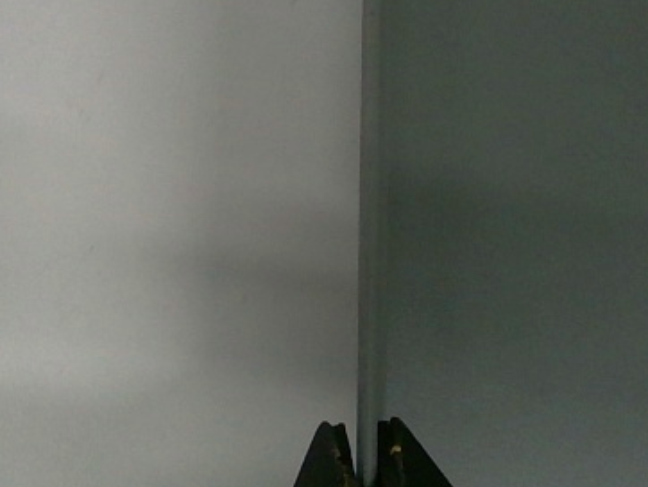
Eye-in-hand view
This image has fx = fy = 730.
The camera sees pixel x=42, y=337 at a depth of 13.7 centimetres.
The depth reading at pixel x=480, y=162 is 12.2 centimetres.
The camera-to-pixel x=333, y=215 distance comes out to 14.7 centimetres.
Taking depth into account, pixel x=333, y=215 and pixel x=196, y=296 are 3.2 centimetres apart.
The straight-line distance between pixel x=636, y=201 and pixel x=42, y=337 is 11.1 centimetres.
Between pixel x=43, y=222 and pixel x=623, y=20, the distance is 11.3 centimetres.
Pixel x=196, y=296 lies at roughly 14.4 centimetres from the camera.
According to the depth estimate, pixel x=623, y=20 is 13.0 centimetres from the camera.
